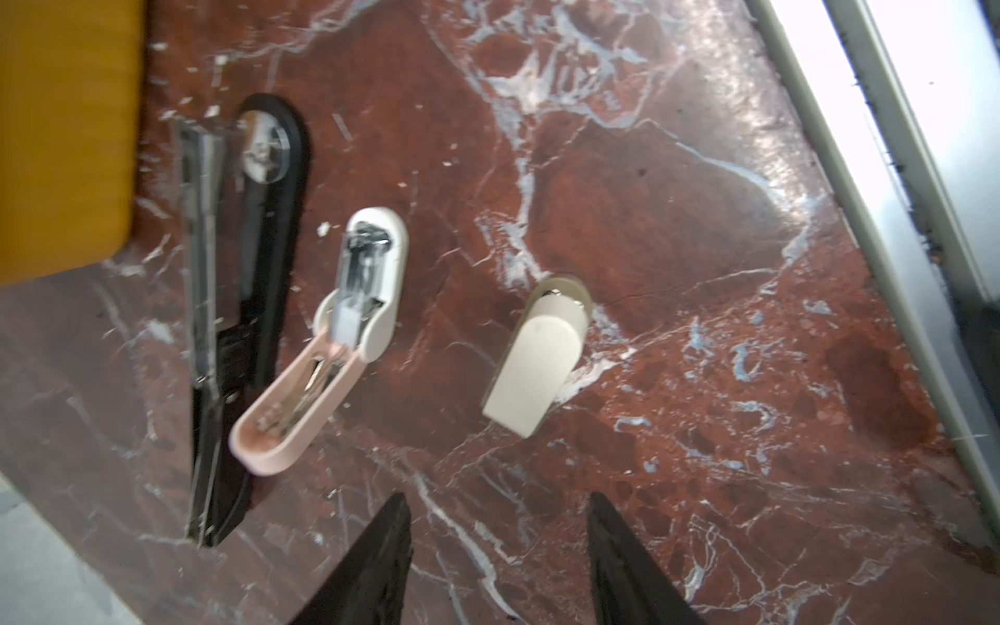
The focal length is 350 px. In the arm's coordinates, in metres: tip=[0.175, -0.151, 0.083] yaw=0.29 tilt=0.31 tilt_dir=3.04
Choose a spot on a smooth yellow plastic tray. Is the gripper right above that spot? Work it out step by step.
Smooth yellow plastic tray: pixel (88, 126)
Where the gripper would land: (529, 410)
Error right in the picture ≈ -0.205 m
Error up in the picture ≈ 0.100 m
Picture right, in the arm's axes = (cos(yaw), sin(yaw)) = (cos(0.29), sin(0.29)) = (0.958, 0.286)
Picture up, in the arm's axes = (-sin(yaw), cos(yaw)) = (-0.286, 0.958)
Move = error right × picture right + error up × picture up = -0.205 × (0.958, 0.286) + 0.100 × (-0.286, 0.958) = (-0.225, 0.037) m
Target = tip + move = (0.175, -0.151) + (-0.225, 0.037) = (-0.050, -0.114) m
Length of the move = √((-0.225)² + 0.037²) = 0.228 m
Lined up (within 0.02 m)? 0.228 ≥ 0.02, so no
